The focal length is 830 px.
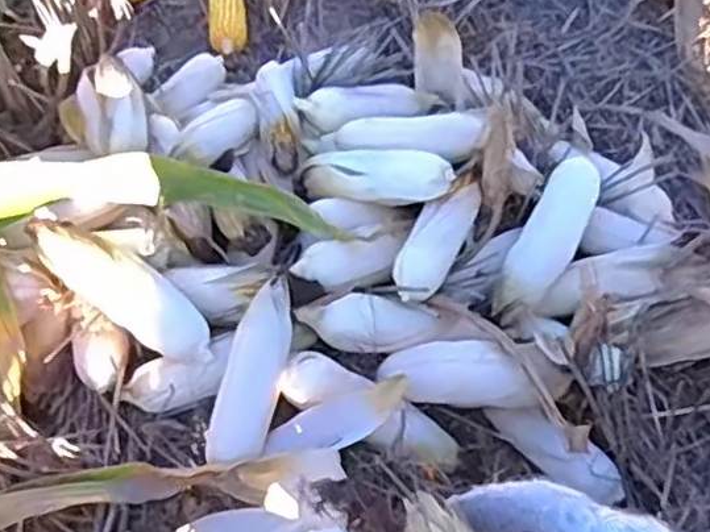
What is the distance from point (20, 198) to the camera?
897mm

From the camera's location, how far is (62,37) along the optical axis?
1.019m

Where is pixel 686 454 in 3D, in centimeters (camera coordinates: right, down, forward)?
(34.1, 19.5, 85.9)

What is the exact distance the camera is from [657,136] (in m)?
1.129

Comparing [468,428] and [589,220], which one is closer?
[468,428]

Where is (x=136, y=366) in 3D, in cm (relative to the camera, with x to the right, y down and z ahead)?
(-24.1, 11.1, 89.7)

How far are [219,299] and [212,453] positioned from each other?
0.543 feet

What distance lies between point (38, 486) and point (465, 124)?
62.5 cm

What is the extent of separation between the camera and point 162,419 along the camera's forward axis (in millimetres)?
873

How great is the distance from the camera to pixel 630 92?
119.3 centimetres

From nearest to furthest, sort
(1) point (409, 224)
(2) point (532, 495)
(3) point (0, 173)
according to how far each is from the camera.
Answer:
(2) point (532, 495) < (3) point (0, 173) < (1) point (409, 224)

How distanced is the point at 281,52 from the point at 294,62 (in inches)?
6.90

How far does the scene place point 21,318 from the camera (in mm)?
887

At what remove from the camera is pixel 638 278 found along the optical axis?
931 millimetres

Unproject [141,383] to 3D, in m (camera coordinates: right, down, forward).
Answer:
(-0.230, 0.127, 0.877)

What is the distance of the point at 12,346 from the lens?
0.855 meters

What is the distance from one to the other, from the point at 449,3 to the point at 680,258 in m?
0.519

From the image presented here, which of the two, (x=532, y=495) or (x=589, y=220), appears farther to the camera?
(x=589, y=220)

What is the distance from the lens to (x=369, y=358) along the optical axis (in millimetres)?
910

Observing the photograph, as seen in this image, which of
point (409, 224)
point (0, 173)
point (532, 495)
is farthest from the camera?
point (409, 224)

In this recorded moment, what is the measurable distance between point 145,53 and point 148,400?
559mm
